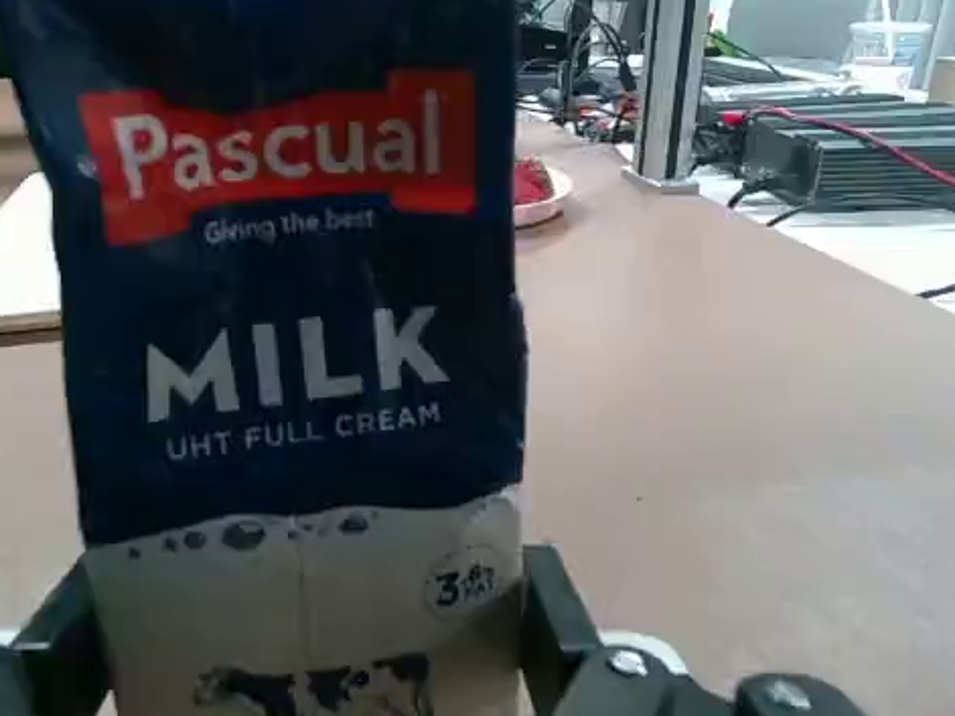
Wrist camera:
the upright blue milk carton at (301, 305) vertical displacement from TCP boresight, wrist camera = up: 57mm
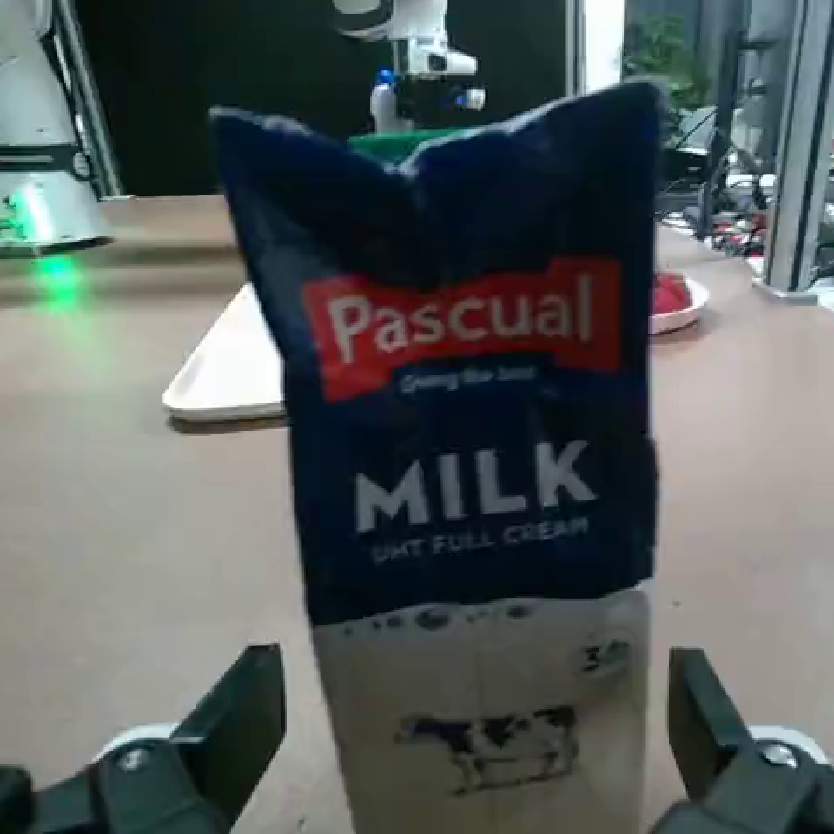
the navy cardboard milk carton at (463, 436) vertical displacement from TCP boresight, wrist camera = up: 56mm
